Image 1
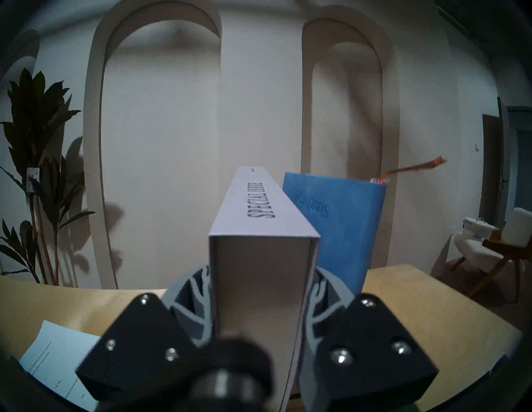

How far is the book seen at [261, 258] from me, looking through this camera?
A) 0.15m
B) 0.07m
B) 0.07m
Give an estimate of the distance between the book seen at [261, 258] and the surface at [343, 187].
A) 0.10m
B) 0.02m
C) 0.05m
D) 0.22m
A) 0.10m
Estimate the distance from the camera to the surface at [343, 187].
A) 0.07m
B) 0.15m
B) 0.15m
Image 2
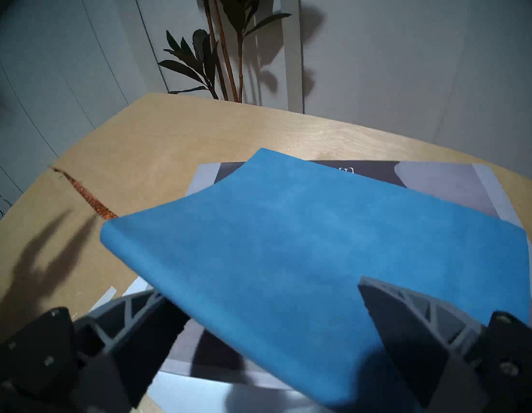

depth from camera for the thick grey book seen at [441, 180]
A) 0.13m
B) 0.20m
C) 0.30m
B) 0.20m
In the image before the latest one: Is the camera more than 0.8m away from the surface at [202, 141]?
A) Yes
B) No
A) Yes
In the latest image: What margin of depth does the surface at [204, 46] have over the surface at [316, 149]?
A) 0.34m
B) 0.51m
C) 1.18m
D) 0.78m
D) 0.78m
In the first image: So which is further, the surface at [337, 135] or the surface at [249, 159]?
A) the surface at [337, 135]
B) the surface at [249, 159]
A) the surface at [337, 135]
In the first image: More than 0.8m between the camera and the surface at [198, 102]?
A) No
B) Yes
B) Yes
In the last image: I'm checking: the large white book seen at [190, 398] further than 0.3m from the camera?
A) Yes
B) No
B) No
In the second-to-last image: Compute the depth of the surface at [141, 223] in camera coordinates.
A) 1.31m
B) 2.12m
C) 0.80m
A) 1.31m
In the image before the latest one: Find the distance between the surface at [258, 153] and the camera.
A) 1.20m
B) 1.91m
A) 1.20m
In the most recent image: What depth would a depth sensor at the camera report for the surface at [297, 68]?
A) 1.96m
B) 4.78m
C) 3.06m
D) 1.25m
D) 1.25m
